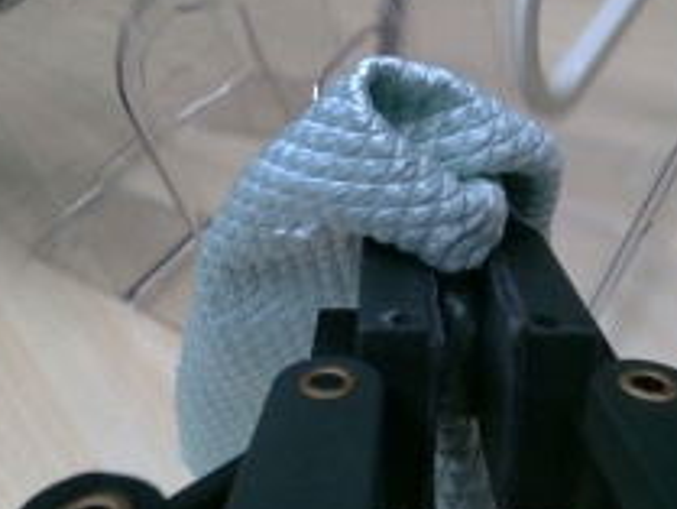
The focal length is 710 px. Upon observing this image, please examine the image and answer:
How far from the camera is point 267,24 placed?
42.1 cm

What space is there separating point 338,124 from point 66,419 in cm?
19.5

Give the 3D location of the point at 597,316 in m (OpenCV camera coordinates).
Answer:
(0.080, 0.019, 0.213)

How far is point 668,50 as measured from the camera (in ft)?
0.972

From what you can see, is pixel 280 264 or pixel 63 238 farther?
pixel 63 238

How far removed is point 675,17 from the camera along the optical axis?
0.313 m

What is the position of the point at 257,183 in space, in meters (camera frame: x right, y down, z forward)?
(-0.011, -0.010, 0.094)

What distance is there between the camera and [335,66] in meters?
0.364

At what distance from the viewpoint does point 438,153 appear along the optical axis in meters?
0.093

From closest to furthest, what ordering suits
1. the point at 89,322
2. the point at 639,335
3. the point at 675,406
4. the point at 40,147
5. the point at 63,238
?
1. the point at 675,406
2. the point at 639,335
3. the point at 89,322
4. the point at 63,238
5. the point at 40,147

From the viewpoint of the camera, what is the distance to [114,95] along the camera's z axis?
0.411 metres

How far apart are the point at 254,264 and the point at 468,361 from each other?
0.032 metres

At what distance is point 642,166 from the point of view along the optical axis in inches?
9.93

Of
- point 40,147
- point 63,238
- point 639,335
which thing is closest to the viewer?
point 639,335

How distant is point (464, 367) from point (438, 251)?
0.016 metres

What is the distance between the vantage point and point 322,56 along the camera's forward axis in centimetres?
37.5

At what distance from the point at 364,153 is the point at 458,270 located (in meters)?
0.019

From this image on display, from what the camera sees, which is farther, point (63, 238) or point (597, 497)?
point (63, 238)

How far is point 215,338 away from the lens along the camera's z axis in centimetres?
11.1

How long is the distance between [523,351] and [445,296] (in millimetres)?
20

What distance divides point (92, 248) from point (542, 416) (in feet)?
0.884

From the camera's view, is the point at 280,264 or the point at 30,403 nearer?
the point at 280,264

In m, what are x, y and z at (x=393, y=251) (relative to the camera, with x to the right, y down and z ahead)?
(0.007, -0.001, 0.092)
